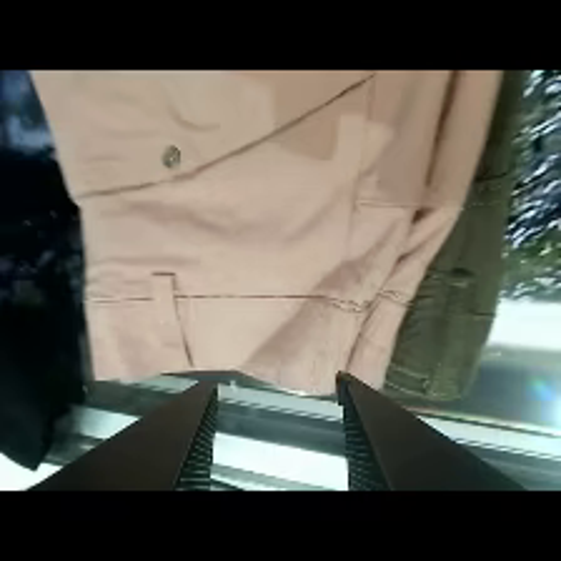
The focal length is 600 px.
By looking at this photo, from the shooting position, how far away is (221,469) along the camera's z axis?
0.403 metres

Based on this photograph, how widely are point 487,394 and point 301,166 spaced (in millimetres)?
149

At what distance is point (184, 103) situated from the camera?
0.280 metres

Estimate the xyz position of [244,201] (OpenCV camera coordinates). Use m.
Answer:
(-0.008, -0.042, 0.285)

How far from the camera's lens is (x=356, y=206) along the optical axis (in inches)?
10.41

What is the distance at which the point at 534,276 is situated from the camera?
0.273m

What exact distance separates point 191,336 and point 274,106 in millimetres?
125

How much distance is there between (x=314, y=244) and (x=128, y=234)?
9.7 cm

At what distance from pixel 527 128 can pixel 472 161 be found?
0.034 metres

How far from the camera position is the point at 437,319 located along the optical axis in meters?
0.267

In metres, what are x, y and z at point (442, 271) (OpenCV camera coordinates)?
(0.079, -0.008, 0.262)

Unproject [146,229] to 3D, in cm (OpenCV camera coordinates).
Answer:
(-5.8, -3.1, 30.4)

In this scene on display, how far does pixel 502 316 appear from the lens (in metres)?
0.287

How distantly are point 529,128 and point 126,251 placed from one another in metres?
0.197

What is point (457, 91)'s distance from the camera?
234 millimetres

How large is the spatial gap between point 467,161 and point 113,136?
0.167m

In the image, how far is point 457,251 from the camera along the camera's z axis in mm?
258

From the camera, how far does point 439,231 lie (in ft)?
0.829
